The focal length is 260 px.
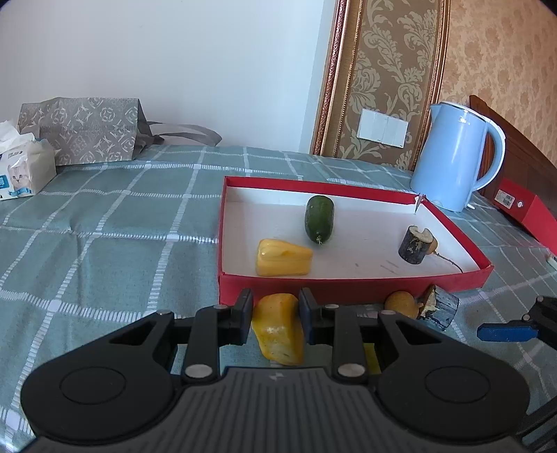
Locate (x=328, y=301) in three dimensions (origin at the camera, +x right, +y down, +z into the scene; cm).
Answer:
(4.2, 5.5, 20.0)

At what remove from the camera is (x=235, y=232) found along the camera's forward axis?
0.28m

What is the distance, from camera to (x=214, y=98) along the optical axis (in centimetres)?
65.8

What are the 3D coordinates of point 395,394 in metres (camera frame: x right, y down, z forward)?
(0.029, 0.039, 0.049)

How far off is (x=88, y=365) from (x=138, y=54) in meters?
0.80

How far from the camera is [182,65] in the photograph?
58.6 centimetres

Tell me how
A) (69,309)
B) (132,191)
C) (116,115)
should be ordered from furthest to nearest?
(116,115)
(132,191)
(69,309)

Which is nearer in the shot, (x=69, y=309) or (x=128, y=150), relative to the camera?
(x=69, y=309)

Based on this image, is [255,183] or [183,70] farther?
[183,70]

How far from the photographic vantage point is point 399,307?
19.0cm

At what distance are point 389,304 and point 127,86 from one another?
805 mm

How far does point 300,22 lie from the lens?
569 millimetres

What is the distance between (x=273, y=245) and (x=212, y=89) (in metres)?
0.62

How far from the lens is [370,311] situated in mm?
206

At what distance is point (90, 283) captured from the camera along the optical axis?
0.586ft

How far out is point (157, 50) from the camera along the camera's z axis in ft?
1.78

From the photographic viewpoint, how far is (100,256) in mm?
208

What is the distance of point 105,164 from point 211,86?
15.76 inches

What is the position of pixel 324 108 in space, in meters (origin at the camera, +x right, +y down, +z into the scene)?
(0.130, -0.329, 0.629)

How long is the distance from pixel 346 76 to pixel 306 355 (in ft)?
2.23

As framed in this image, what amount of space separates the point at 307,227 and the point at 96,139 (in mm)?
410

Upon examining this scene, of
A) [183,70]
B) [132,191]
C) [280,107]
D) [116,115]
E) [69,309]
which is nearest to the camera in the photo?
[69,309]

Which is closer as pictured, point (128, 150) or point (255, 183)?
point (255, 183)
